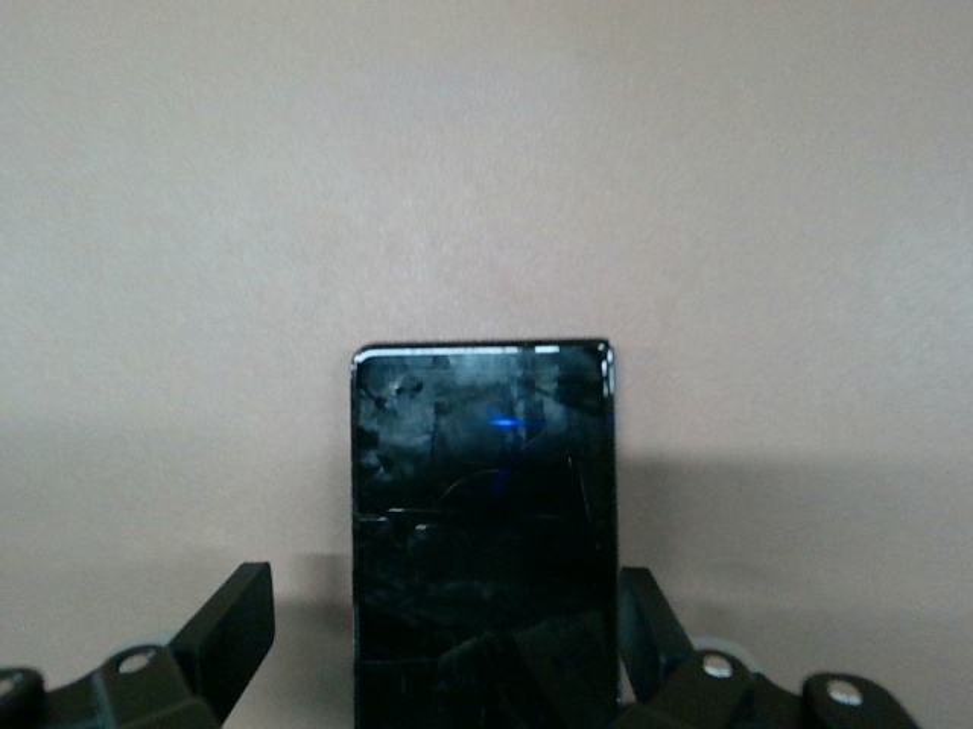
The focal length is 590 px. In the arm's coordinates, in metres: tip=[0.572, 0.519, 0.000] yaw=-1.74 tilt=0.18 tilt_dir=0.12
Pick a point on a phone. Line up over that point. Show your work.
Phone: at (484, 520)
Spot straight below the gripper: (451, 580)
Offset right in the picture ~ 0.010 m
Offset up in the picture ~ 0.018 m
Picture right, in the arm's axes = (cos(yaw), sin(yaw)) = (cos(-1.74), sin(-1.74)) = (-0.168, -0.986)
Picture up, in the arm's axes = (-sin(yaw), cos(yaw)) = (0.986, -0.168)
Move = offset right * picture right + offset up * picture up = 0.010 * (-0.168, -0.986) + 0.018 * (0.986, -0.168) = (0.016, -0.013) m
Goal = tip + move = (0.572, 0.519) + (0.016, -0.013) = (0.588, 0.506) m
Length of the move = sqrt(0.016**2 + (-0.013)**2) = 0.021 m
Lined up already (within 0.02 m)? 0.021 >= 0.02, so no
